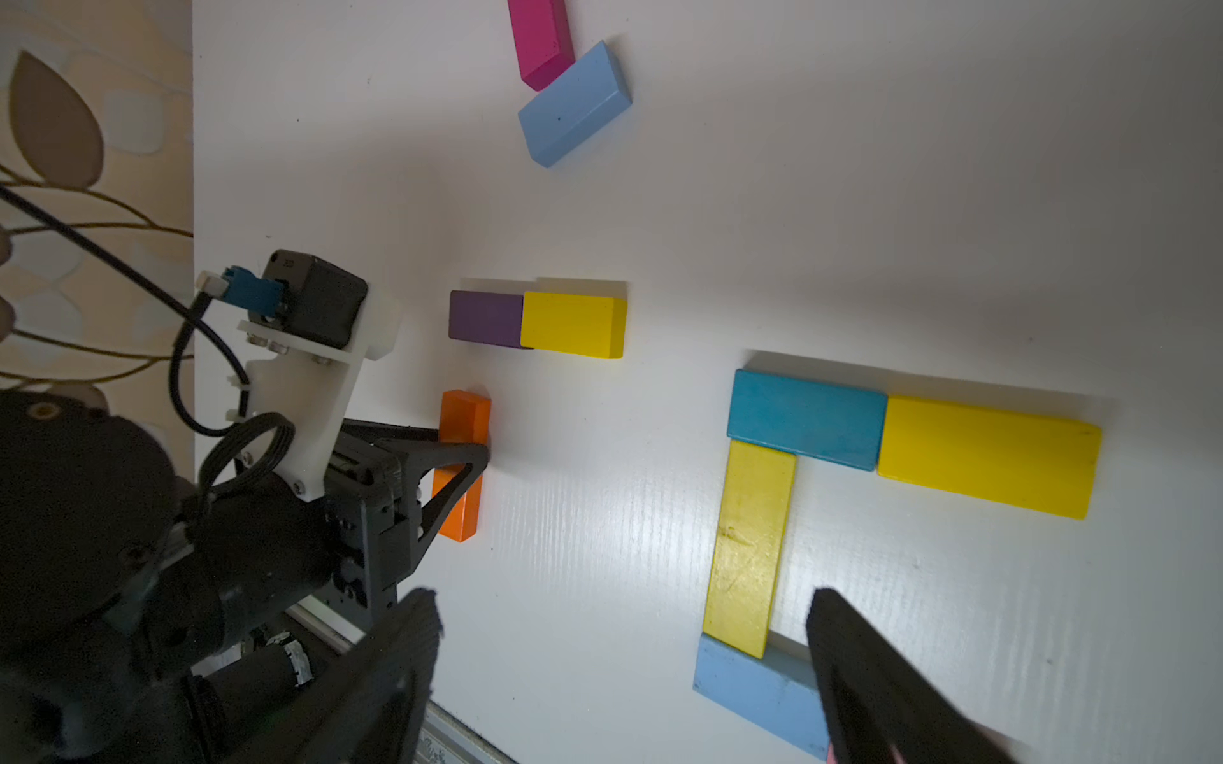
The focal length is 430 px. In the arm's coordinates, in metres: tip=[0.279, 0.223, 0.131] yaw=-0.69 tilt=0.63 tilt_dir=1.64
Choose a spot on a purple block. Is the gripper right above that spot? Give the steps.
Purple block: at (486, 314)
Going straight down, the gripper lands at: (730, 492)
Offset right in the picture: about -0.146 m
Offset up in the picture: about 0.082 m
Picture right, in the arm's axes = (cos(yaw), sin(yaw)) = (cos(-0.69), sin(-0.69)) = (0.771, -0.637)
Picture up, in the arm's axes = (-sin(yaw), cos(yaw)) = (0.637, 0.771)
Move = offset right * picture right + offset up * picture up = -0.146 * (0.771, -0.637) + 0.082 * (0.637, 0.771) = (-0.060, 0.156) m
New position = tip + move = (0.279, 0.223) + (-0.060, 0.156) = (0.219, 0.379) m
Distance to move = sqrt((-0.060)^2 + 0.156^2) = 0.167 m
Lined up (within 0.02 m)? 0.167 >= 0.02, so no
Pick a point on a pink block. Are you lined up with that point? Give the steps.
Pink block: at (550, 33)
Going straight down, the gripper lands at: (730, 492)
Offset right in the picture: about -0.096 m
Offset up in the picture: about 0.219 m
Picture right, in the arm's axes = (cos(yaw), sin(yaw)) = (cos(-0.69), sin(-0.69)) = (0.771, -0.637)
Picture up, in the arm's axes = (-sin(yaw), cos(yaw)) = (0.637, 0.771)
Move = offset right * picture right + offset up * picture up = -0.096 * (0.771, -0.637) + 0.219 * (0.637, 0.771) = (0.065, 0.230) m
New position = tip + move = (0.279, 0.223) + (0.065, 0.230) = (0.344, 0.453) m
Distance to move = sqrt(0.065^2 + 0.230^2) = 0.239 m
Lined up (within 0.02 m)? 0.239 >= 0.02, so no
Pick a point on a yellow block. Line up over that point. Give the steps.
Yellow block: at (1008, 457)
Going straight down, the gripper lands at: (730, 492)
Offset right in the picture: about 0.096 m
Offset up in the picture: about 0.025 m
Picture right, in the arm's axes = (cos(yaw), sin(yaw)) = (cos(-0.69), sin(-0.69)) = (0.771, -0.637)
Picture up, in the arm's axes = (-sin(yaw), cos(yaw)) = (0.637, 0.771)
Move = offset right * picture right + offset up * picture up = 0.096 * (0.771, -0.637) + 0.025 * (0.637, 0.771) = (0.090, -0.042) m
New position = tip + move = (0.279, 0.223) + (0.090, -0.042) = (0.369, 0.181) m
Distance to move = sqrt(0.090^2 + (-0.042)^2) = 0.099 m
Lined up before moving (within 0.02 m)? 0.099 >= 0.02, so no
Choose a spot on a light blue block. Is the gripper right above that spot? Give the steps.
Light blue block: at (583, 99)
Going straight down, the gripper lands at: (730, 492)
Offset right in the picture: about -0.076 m
Offset up in the picture: about 0.181 m
Picture right, in the arm's axes = (cos(yaw), sin(yaw)) = (cos(-0.69), sin(-0.69)) = (0.771, -0.637)
Picture up, in the arm's axes = (-sin(yaw), cos(yaw)) = (0.637, 0.771)
Move = offset right * picture right + offset up * picture up = -0.076 * (0.771, -0.637) + 0.181 * (0.637, 0.771) = (0.057, 0.188) m
New position = tip + move = (0.279, 0.223) + (0.057, 0.188) = (0.336, 0.411) m
Distance to move = sqrt(0.057^2 + 0.188^2) = 0.196 m
Lined up (within 0.02 m)? 0.196 >= 0.02, so no
